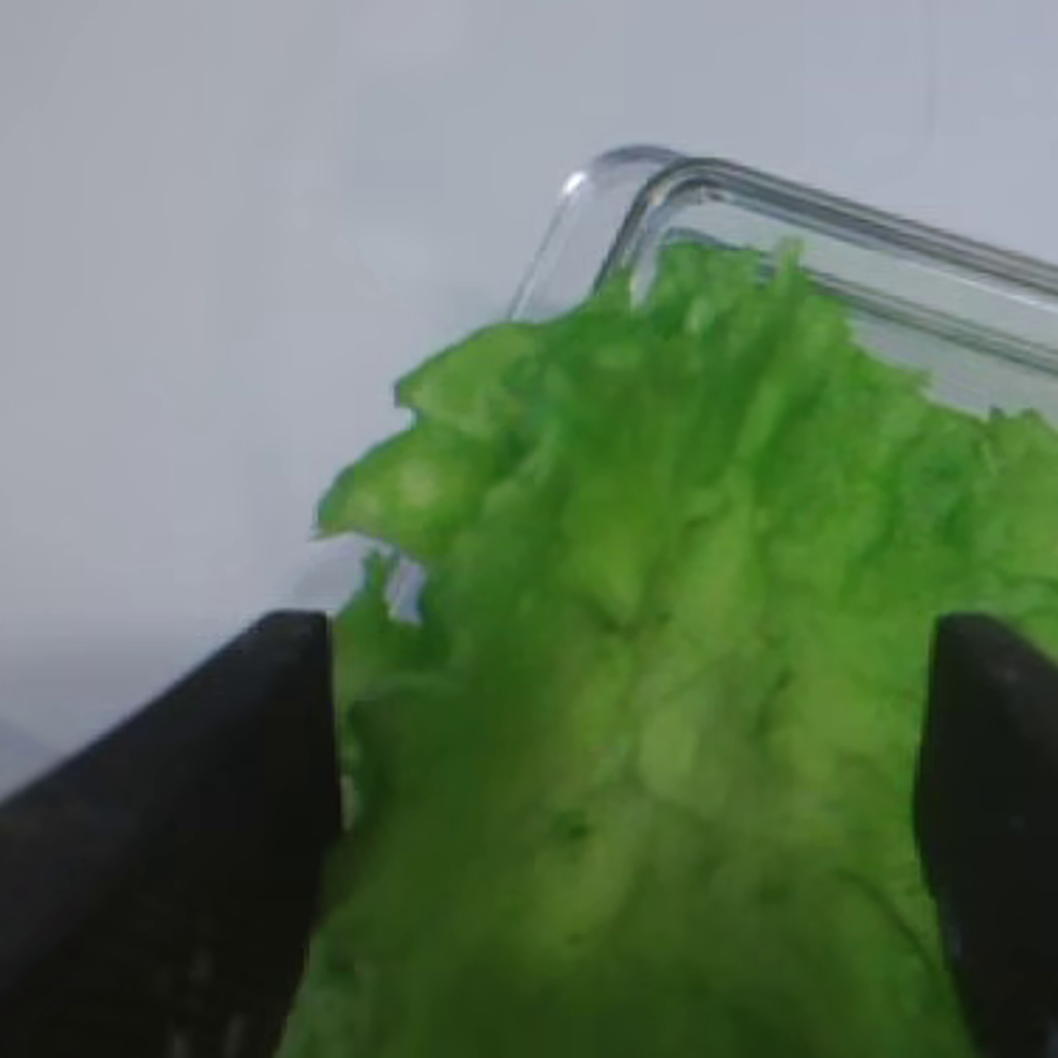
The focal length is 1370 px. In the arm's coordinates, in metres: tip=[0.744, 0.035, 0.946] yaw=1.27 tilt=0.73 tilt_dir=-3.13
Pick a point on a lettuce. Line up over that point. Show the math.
Lettuce: pixel (738, 733)
Where the gripper would land: (729, 756)
Error right in the picture ~ 0.001 m
Error up in the picture ~ 0.003 m
Picture right, in the arm's axes = (cos(yaw), sin(yaw)) = (cos(1.27), sin(1.27)) = (0.296, 0.955)
Picture up, in the arm's axes = (-sin(yaw), cos(yaw)) = (-0.955, 0.296)
Move = error right * picture right + error up * picture up = 0.001 * (0.296, 0.955) + 0.003 * (-0.955, 0.296) = (-0.003, 0.002) m
Target = tip + move = (0.744, 0.035) + (-0.003, 0.002) = (0.741, 0.037) m
Distance to move = sqrt((-0.003)**2 + 0.002**2) = 0.004 m
Lined up to begin with (within 0.02 m)? 0.004 < 0.02, so yes
